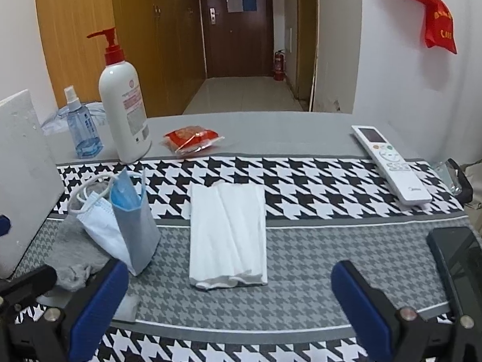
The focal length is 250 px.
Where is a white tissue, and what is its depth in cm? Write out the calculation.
Pixel: (227, 213)
Edge pixels: (191, 236), (265, 234)
Size in the image = sqrt((265 - 191)^2 + (236 - 234)^2) = 74 px
Physical size ≈ 6.6 cm
Depth = focal length * physical size / size in the image = 250 * 6.6 / 74 = 22.3 cm
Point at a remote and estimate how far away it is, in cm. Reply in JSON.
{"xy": [406, 184], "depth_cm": 24.6}
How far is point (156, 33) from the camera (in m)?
1.598
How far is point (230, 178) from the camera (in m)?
0.304
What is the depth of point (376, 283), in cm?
17.6
